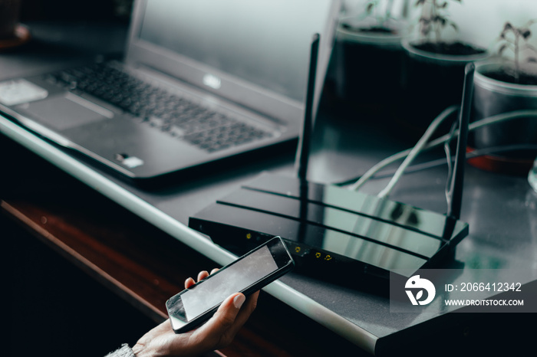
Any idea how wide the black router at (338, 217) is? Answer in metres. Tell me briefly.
Around 0.218 metres across.
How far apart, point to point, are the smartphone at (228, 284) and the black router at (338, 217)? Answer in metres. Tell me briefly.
Straight line: 0.122 metres.
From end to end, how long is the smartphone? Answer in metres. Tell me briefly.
0.117 metres, roughly.
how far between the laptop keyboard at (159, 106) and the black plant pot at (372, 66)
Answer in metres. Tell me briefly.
Around 0.277 metres.
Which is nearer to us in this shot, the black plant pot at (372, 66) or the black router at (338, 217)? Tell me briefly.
Should be the black router.
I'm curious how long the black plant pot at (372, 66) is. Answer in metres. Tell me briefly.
That's around 0.121 metres.
